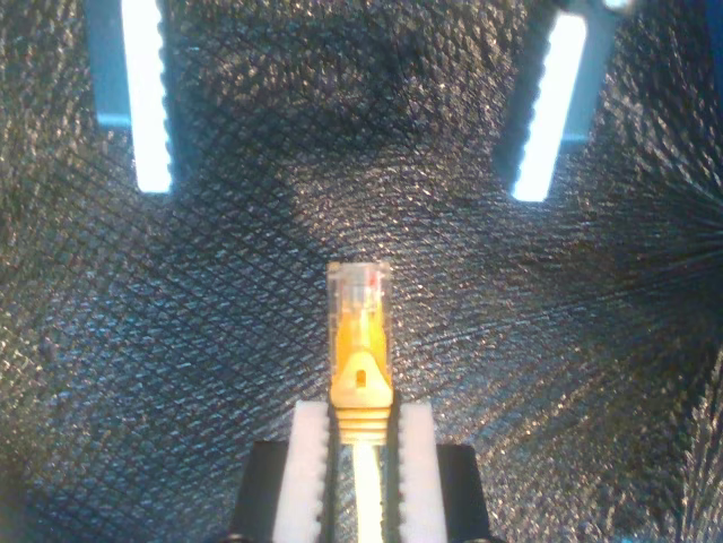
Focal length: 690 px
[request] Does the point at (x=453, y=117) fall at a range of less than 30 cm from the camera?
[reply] no
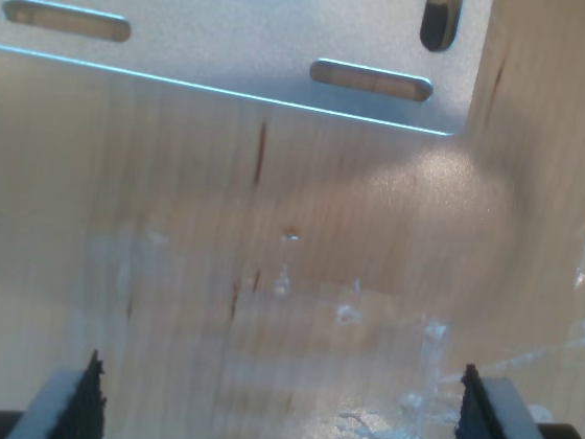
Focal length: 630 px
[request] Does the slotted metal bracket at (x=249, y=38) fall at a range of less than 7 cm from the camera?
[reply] no
